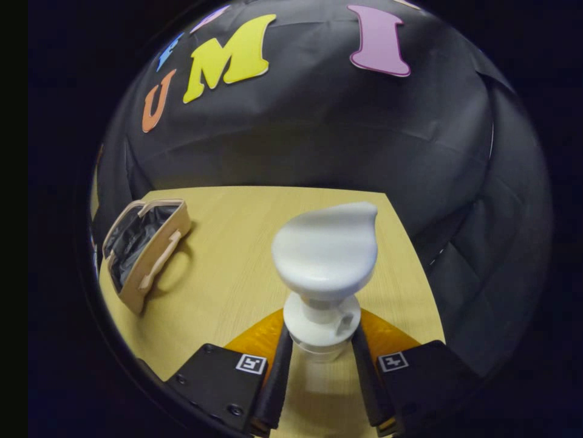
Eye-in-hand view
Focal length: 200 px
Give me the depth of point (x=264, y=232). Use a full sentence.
Point (x=264, y=232) is at a depth of 41.2 centimeters.

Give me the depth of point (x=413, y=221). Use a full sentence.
Point (x=413, y=221) is at a depth of 65.3 centimeters.

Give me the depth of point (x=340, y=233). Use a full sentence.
Point (x=340, y=233) is at a depth of 8.1 centimeters.

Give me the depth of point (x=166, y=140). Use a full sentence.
Point (x=166, y=140) is at a depth of 60.1 centimeters.

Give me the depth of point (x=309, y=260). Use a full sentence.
Point (x=309, y=260) is at a depth of 7.1 centimeters.

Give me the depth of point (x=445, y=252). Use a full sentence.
Point (x=445, y=252) is at a depth of 66.6 centimeters.

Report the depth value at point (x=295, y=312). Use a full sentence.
Point (x=295, y=312) appears at a camera distance of 10.5 centimeters.

